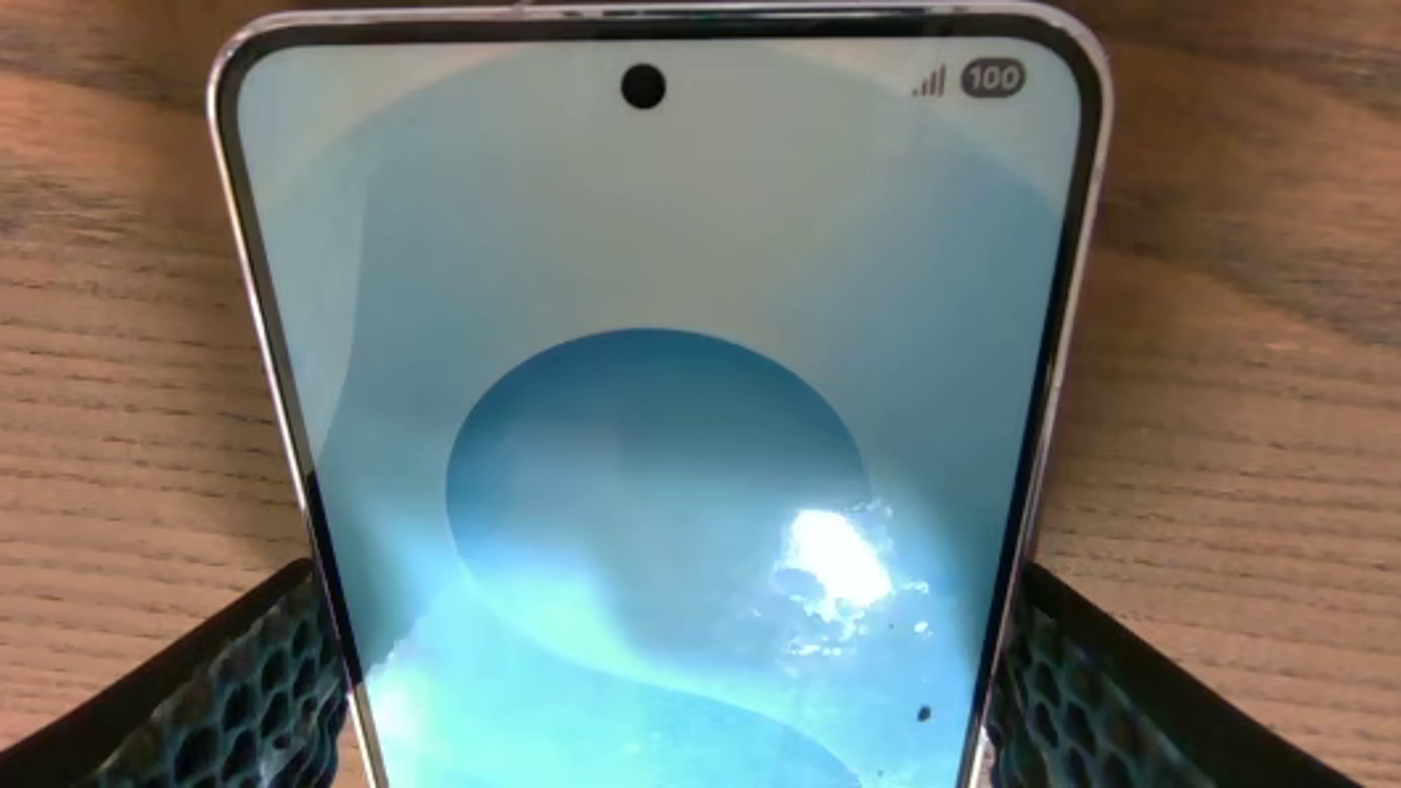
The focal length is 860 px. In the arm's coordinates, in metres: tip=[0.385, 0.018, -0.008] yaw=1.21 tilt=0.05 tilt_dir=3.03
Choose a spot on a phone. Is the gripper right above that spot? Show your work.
Phone: pixel (662, 244)
Going straight down, the gripper lands at: (645, 617)
Offset right in the picture ≈ 0.001 m
Offset up in the picture ≈ 0.048 m
Picture right, in the arm's axes = (cos(yaw), sin(yaw)) = (cos(1.21), sin(1.21)) = (0.353, 0.936)
Picture up, in the arm's axes = (-sin(yaw), cos(yaw)) = (-0.936, 0.353)
Move = offset right * picture right + offset up * picture up = 0.001 * (0.353, 0.936) + 0.048 * (-0.936, 0.353) = (-0.045, 0.018) m
New position = tip + move = (0.385, 0.018) + (-0.045, 0.018) = (0.340, 0.036) m
Length of the move = sqrt((-0.045)^2 + 0.018^2) = 0.048 m
Lined up (within 0.02 m)? 0.048 >= 0.02, so no
